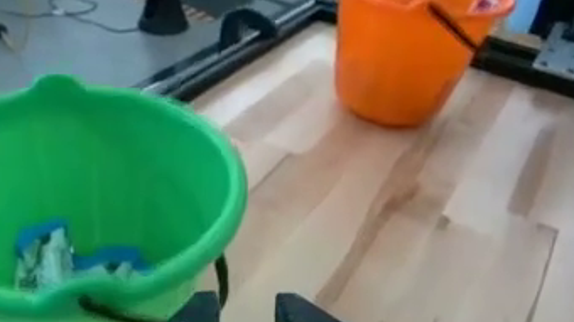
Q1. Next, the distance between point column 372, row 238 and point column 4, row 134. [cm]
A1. 28.0 cm.

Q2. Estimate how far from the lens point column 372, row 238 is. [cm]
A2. 43.8 cm.

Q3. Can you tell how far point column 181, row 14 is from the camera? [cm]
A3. 296.7 cm.

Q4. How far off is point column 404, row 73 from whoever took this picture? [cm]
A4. 54.1 cm.

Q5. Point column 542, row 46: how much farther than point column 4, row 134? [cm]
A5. 51.1 cm.

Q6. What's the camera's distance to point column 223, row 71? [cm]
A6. 61.7 cm.

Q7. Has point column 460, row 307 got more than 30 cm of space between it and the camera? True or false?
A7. True.

